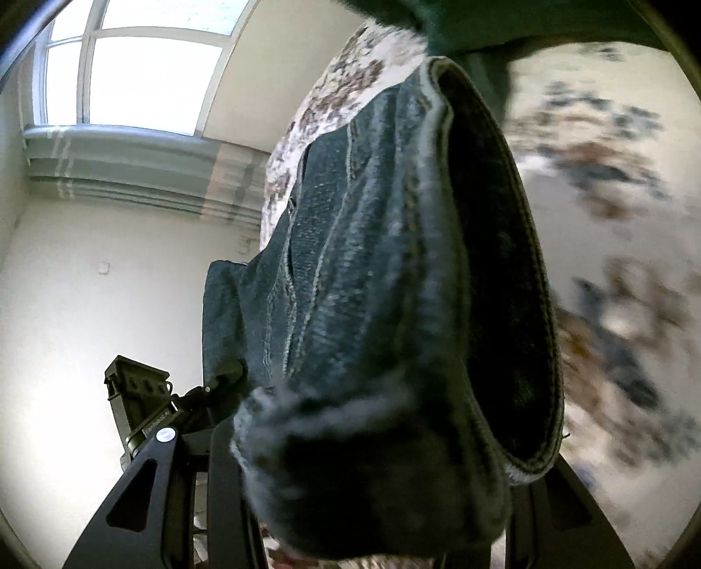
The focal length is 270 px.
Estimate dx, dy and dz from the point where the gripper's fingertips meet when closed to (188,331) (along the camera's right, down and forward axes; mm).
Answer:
(-1115, 197, 1494)

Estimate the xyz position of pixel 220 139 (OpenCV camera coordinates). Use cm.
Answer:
(-82.3, -101.1, 136.8)

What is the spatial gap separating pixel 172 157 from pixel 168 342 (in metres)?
1.250

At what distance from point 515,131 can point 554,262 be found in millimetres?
178

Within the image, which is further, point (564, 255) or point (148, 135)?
point (148, 135)

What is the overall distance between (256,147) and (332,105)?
40.85 inches

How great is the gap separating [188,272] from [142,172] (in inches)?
33.06

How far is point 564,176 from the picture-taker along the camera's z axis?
195 mm

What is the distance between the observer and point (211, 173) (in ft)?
4.970

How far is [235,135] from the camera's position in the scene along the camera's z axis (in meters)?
1.370

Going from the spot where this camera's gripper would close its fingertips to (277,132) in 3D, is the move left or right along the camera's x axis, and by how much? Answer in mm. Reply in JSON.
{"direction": "left", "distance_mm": 446}

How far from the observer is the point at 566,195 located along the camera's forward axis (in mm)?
195

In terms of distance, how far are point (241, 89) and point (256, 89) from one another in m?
0.088

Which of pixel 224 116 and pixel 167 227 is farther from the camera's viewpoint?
pixel 167 227

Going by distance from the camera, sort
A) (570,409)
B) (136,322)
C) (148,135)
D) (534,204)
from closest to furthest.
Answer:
1. (570,409)
2. (534,204)
3. (148,135)
4. (136,322)

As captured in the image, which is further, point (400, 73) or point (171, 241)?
point (171, 241)

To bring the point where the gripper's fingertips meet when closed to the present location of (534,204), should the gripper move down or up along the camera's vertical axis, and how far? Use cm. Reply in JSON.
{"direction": "up", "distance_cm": 13.7}

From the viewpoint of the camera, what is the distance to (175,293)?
1642 mm

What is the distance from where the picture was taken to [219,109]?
45.58 inches

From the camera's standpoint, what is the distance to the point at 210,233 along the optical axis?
6.412ft

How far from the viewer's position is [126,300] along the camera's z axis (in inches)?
54.76

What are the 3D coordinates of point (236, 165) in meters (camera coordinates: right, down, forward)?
(-0.737, -0.864, 1.509)

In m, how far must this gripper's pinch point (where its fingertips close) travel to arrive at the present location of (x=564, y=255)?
0.232

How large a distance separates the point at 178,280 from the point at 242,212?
704 mm

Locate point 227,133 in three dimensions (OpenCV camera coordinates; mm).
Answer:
(-764, -1025, 1337)

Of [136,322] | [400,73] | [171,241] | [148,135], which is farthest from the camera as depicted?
[171,241]

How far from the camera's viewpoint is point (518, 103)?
9.13 inches
